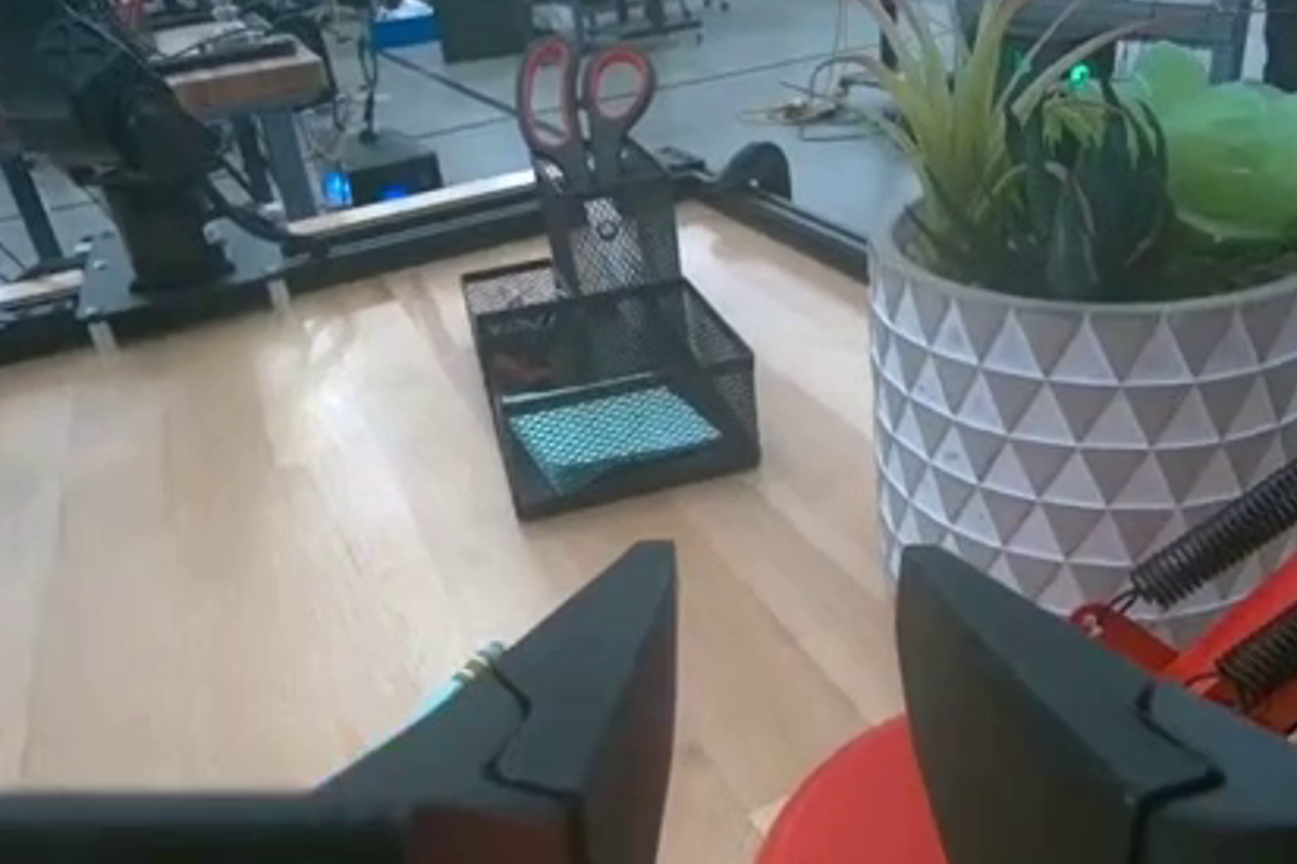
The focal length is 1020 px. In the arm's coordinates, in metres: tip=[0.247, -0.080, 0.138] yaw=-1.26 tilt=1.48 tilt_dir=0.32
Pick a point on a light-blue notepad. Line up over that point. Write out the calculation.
Light-blue notepad: at (610, 435)
Going straight down, the gripper lands: below the image
Error right in the image ≈ -0.063 m
Error up in the image ≈ 0.294 m
Image right, in the arm's axes = (cos(yaw), sin(yaw)) = (cos(-1.26), sin(-1.26)) = (0.306, -0.952)
Image up, in the arm's axes = (-sin(yaw), cos(yaw)) = (0.952, 0.306)
Move = error right × image right + error up × image up = -0.063 × (0.306, -0.952) + 0.294 × (0.952, 0.306) = (0.261, 0.150) m
Target = tip + move = (0.247, -0.080) + (0.261, 0.150) = (0.508, 0.070) m
Distance to move = √(0.261² + 0.150²) = 0.301 m
Lined up already (within 0.02 m)? 0.301 ≥ 0.02, so no
